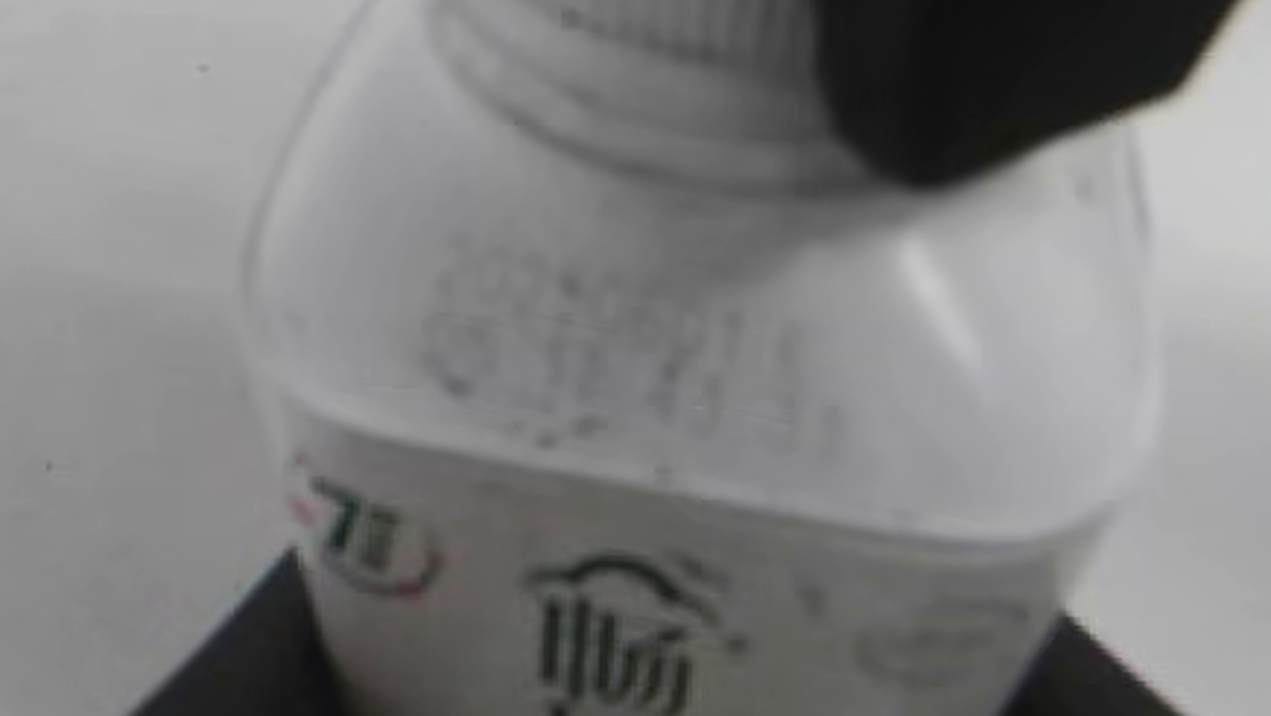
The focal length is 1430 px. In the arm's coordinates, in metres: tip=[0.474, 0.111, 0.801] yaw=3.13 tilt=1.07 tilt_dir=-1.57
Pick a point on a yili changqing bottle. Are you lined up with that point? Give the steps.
Yili changqing bottle: pixel (699, 533)
Where the gripper would land if lowered straight down: (634, 597)
Gap right in the image ≈ 0.003 m
Gap up in the image ≈ -0.017 m (measured in the arm's xy plane; from this camera angle, the point appears above the landing spot)
Image right, in the arm's axes = (cos(yaw), sin(yaw)) = (cos(3.13), sin(3.13)) = (-1.000, 0.012)
Image up, in the arm's axes = (-sin(yaw), cos(yaw)) = (-0.012, -1.000)
Move = gap right · image right + gap up · image up = 0.003 · (-1.000, 0.012) + (-0.017) · (-0.012, -1.000) = (-0.003, 0.017) m
Goal = tip + move = (0.474, 0.111) + (-0.003, 0.017) = (0.471, 0.128) m
Length of the move = √((-0.003)² + 0.017²) = 0.017 m
Lined up (within 0.02 m)? 0.017 < 0.02, so yes
